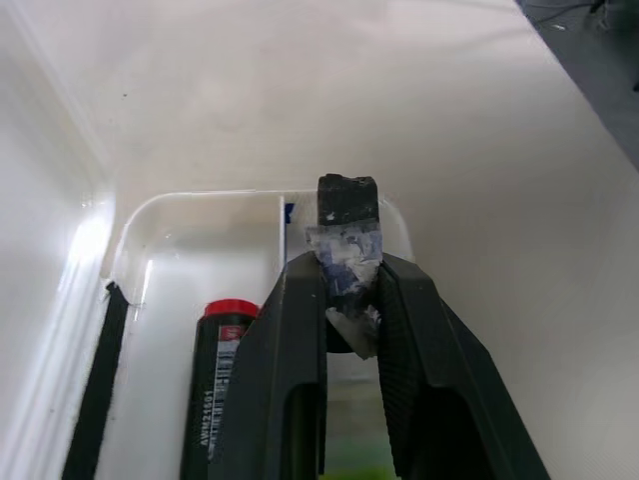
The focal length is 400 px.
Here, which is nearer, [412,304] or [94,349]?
[412,304]

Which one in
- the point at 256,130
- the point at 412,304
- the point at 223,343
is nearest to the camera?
the point at 412,304

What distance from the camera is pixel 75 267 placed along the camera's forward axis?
12.2 cm

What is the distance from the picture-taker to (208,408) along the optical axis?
9.4cm

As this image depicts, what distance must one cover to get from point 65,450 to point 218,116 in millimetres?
137

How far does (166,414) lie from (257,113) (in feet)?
0.424

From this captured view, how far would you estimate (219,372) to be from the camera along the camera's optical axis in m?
0.096

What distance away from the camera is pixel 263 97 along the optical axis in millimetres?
188

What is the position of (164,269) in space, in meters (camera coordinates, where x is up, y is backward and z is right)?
(-0.009, -0.133, -0.053)

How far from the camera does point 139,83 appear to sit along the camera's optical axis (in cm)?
19.1

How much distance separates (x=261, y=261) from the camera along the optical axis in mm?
132

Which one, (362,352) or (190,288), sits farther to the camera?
(190,288)

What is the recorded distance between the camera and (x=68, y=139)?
129mm

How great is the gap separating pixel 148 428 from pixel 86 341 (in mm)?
31

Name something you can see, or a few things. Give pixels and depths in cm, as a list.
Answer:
- red marker (214, 375): 9.6 cm

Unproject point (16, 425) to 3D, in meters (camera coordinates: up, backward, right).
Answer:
(-0.045, -0.095, -0.074)

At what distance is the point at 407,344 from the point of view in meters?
0.064

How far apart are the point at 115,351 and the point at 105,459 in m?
0.029
